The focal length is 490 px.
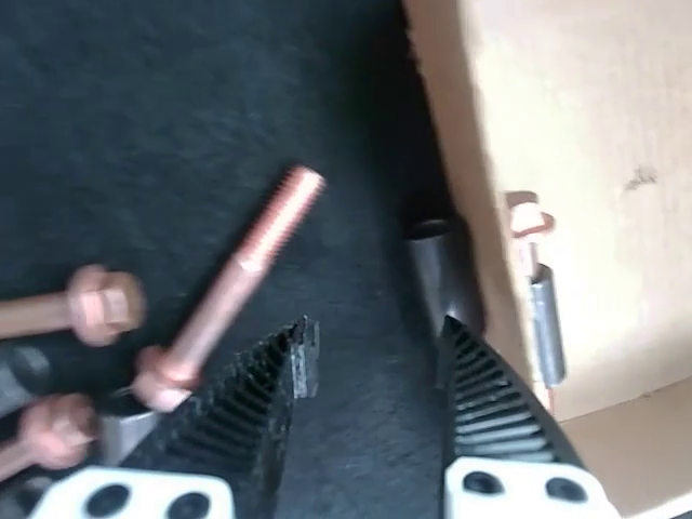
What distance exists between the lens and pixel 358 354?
0.16m

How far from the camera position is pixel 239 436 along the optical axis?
0.294ft

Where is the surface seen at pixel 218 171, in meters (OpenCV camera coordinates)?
(-0.034, -0.023, 0.137)

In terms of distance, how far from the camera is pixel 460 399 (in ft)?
0.32

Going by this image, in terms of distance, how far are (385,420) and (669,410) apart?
0.10 m

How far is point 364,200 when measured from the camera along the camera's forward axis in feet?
0.47

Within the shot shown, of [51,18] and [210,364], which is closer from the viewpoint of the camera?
[51,18]

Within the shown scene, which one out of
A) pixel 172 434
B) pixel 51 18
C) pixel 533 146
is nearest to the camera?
pixel 172 434

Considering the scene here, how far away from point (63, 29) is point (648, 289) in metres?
0.19

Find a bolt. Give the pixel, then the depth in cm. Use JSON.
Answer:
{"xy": [237, 270], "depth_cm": 14.0}

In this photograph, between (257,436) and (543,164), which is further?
(543,164)

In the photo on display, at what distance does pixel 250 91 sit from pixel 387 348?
0.09m

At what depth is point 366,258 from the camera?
0.15m

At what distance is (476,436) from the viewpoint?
87mm

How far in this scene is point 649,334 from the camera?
0.558ft

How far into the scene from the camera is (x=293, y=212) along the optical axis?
0.456 ft

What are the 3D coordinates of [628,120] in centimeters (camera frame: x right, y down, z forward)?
(8.5, -3.9, 14.6)

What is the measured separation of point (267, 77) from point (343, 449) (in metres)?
0.12
